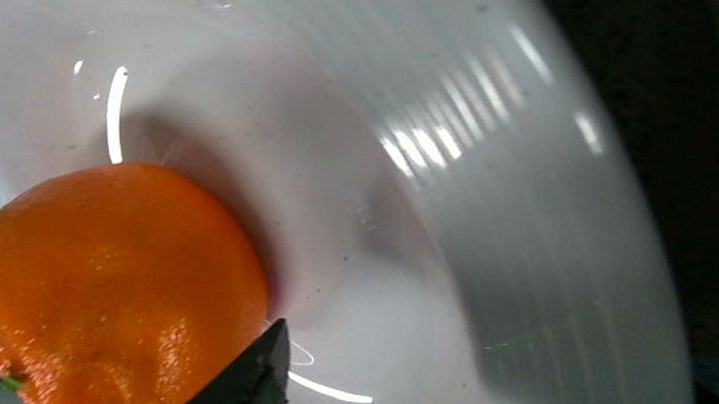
1. Identify whether the orange is left or right of the gripper in the image.
For alignment with the orange, the direction of travel is left.
2. What's the remaining forward stroke to the orange?
For the fingertips to be even with the orange, the arm must advance 10 mm.
3. The gripper should point straight at the plate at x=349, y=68. How far must it move in each in-plane direction?
Pointing the fingers straight at the plate calls for a shift of 13 mm left and 54 mm up.
4. What distance is the plate from the camera at?
In this image, the depth of the plate is roughly 62 mm.
